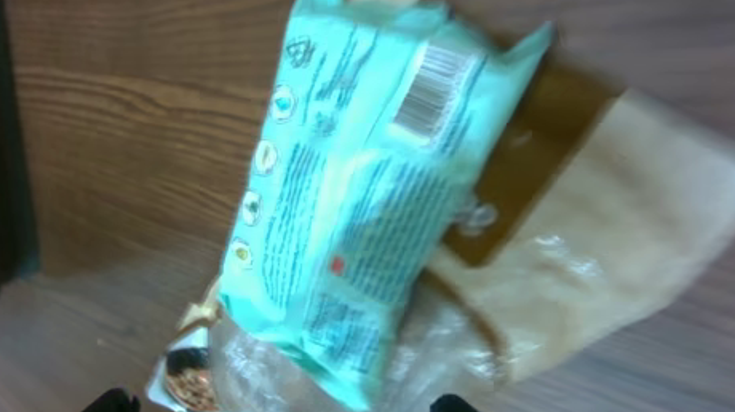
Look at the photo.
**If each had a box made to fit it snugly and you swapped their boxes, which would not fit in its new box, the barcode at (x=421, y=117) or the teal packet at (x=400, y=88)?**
the teal packet

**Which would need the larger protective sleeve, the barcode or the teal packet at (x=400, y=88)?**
the teal packet

